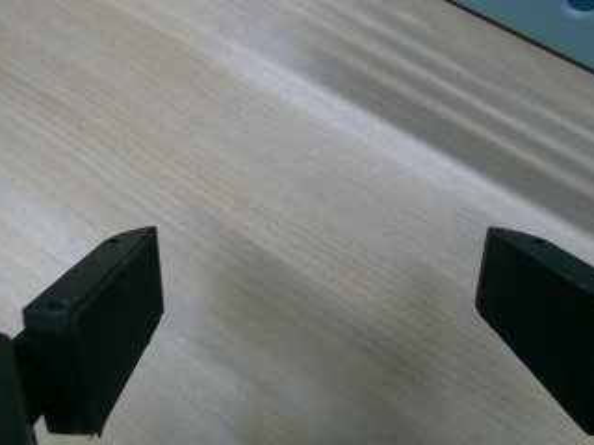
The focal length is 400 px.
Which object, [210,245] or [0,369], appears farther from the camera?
[210,245]

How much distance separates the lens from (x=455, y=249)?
0.12 meters

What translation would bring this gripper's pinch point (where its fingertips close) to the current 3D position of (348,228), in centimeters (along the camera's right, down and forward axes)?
(1.0, -0.4, 1.0)

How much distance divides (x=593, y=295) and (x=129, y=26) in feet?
0.49

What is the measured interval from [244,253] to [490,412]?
0.272ft

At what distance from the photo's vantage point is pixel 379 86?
0.13 meters

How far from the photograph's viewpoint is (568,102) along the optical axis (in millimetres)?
125

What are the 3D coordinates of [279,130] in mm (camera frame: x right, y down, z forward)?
(-6, -29, 128)

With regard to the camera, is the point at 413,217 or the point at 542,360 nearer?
the point at 542,360

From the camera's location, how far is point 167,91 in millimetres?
132

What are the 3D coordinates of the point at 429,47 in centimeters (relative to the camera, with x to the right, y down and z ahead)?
(4.3, -5.7, 13.0)

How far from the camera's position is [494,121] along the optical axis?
126 millimetres

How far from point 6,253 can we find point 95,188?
35 mm

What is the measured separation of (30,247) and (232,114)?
0.255ft

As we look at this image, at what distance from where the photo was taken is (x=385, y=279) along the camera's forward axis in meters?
0.12

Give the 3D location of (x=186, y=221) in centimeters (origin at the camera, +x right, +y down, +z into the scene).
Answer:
(-3.5, 0.0, 12.5)

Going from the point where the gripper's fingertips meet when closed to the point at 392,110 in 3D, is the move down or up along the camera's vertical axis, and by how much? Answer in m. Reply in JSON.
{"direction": "up", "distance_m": 0.042}

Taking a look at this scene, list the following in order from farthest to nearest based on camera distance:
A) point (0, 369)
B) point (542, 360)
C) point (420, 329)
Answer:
point (420, 329) → point (542, 360) → point (0, 369)

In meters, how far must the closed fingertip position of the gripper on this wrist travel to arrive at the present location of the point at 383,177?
0.03

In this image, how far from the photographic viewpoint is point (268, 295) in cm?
12.0

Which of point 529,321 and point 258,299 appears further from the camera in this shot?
point 258,299

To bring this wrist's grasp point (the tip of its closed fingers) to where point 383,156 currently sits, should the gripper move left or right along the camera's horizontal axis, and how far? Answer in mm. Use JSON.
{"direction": "right", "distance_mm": 21}

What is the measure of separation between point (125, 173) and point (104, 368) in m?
0.08

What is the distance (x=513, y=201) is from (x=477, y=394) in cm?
5.7

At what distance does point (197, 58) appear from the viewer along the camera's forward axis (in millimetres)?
134

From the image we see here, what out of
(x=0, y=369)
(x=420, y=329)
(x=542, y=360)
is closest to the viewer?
(x=0, y=369)

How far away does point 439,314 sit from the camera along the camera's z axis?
0.12m
